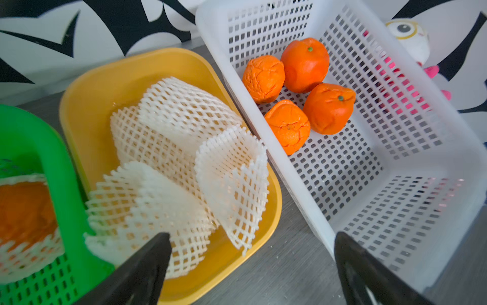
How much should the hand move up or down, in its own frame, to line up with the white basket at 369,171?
Down 8.1 cm.
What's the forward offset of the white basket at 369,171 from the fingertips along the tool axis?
18.3 cm.
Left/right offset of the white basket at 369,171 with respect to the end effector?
Right 21.1 cm.
